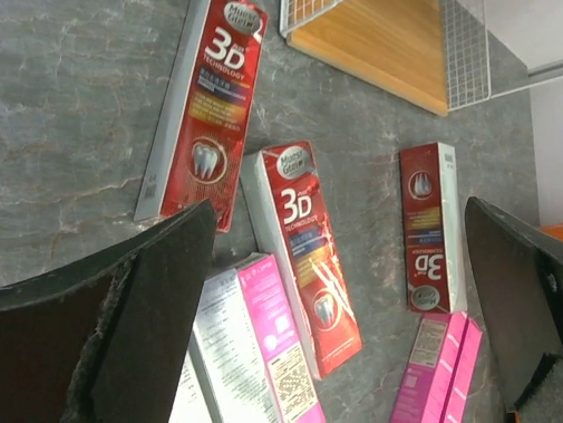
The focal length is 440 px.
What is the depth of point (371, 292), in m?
0.477
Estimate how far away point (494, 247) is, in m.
0.120
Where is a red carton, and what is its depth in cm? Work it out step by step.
Position in the image: (430, 200)
Opposite edges: (426, 146), (438, 311)
Apparent size = √((438 − 426)² + (311 − 146)²) = 165 px
Physical size ≈ 19.0 cm
Depth = focal length × physical size / apparent size = 440 × 19.0 / 165 = 50.7 cm
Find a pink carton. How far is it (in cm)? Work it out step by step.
Position in the image: (423, 394)
Opposite edges: (409, 362), (452, 375)
Apparent size = √((452 − 409)² + (375 − 362)²) = 45 px
Physical size ≈ 4.9 cm
Depth = focal length × physical size / apparent size = 440 × 4.9 / 45 = 47.9 cm
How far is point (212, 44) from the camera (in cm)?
34.2
